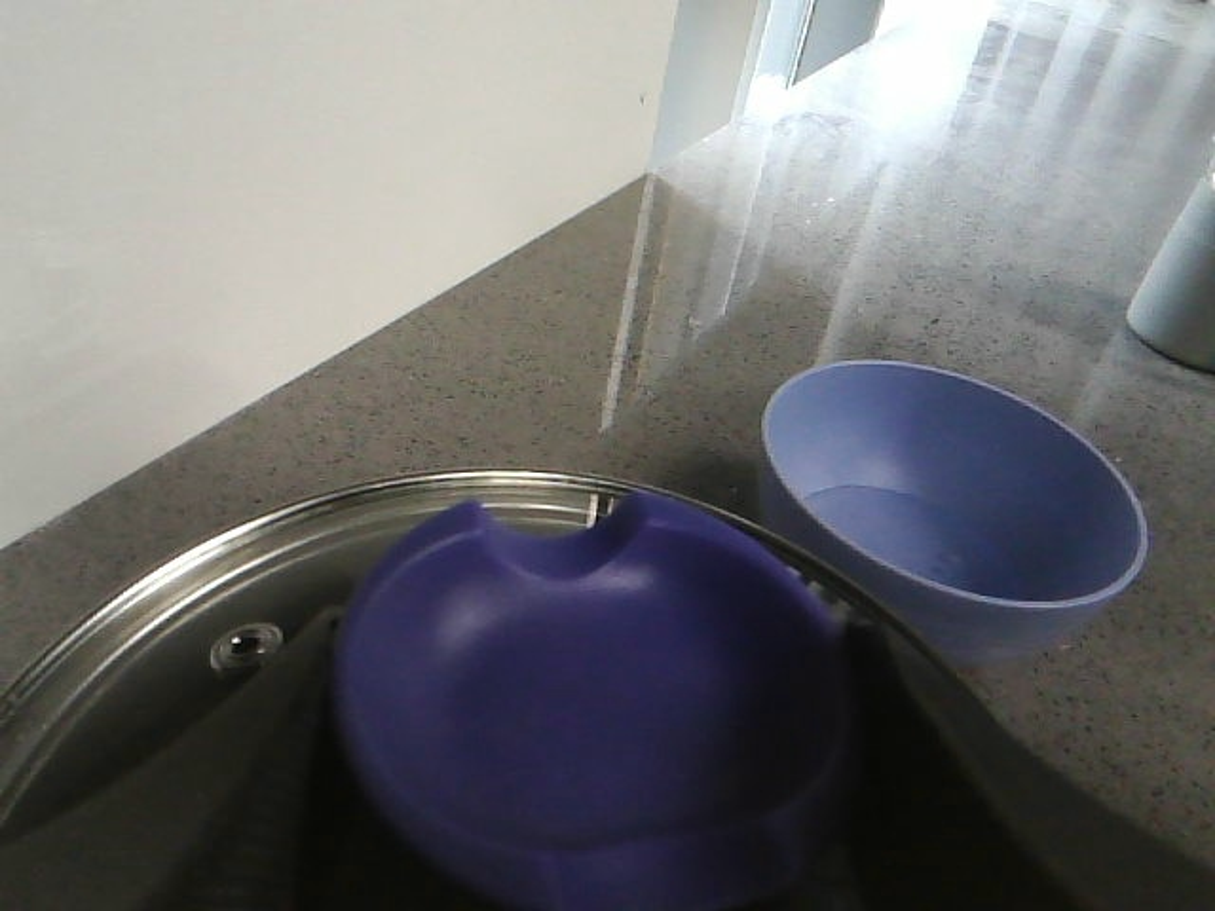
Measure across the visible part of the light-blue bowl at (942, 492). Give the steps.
Actual size ≈ 14.4 cm
Opposite edges: (788, 381), (1099, 609)
Size in the image = √((1099 - 788)² + (609 - 381)²) = 386 px
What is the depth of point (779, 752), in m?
0.097
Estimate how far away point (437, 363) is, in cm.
48.9
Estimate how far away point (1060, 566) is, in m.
0.392
